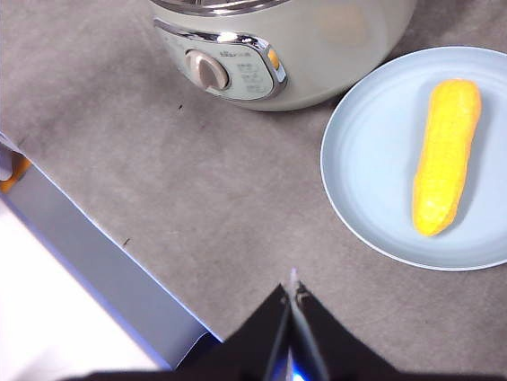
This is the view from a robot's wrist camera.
<question>Edge to edge, how wide is the corn?
1) 3.5cm
2) 2.2cm
3) 1.4cm</question>
<answer>1)</answer>
<question>Please estimate the real-world length of the corn, taking its longest visible dimension.
1) 12.9cm
2) 25.9cm</question>
<answer>1)</answer>
<question>How far is the steamer at (338, 54) located from the corn at (445, 155)?
1) 11.8cm
2) 33.9cm
3) 16.8cm
4) 23.9cm</question>
<answer>1)</answer>
<question>depth of the corn
1) 147.9cm
2) 52.4cm
3) 31.2cm
4) 88.0cm</question>
<answer>3)</answer>
